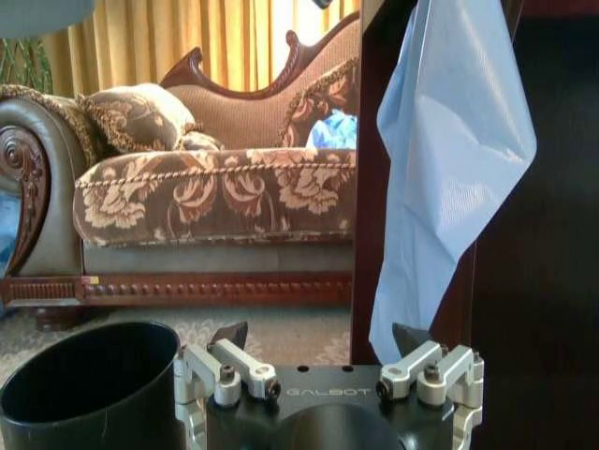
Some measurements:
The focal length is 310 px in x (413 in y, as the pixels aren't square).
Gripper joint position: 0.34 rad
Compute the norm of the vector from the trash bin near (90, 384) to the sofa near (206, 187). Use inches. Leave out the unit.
20.5
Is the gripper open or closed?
The gripper is open, with its two fingers spread wide apart.
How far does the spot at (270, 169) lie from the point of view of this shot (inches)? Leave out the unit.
37.9
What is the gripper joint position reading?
The gripper joint position reads 0.34 rad.
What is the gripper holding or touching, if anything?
There is nothing held between the gripper's fingers.
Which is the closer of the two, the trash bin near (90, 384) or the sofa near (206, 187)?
trash bin
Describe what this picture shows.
A robot gripper is in the foreground beside a black round container, with a light blue plastic sheet or bag hanging by dark wood and an ornate floral sofa in front of yellow curtains behind.
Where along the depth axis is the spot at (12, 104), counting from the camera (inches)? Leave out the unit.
37.1
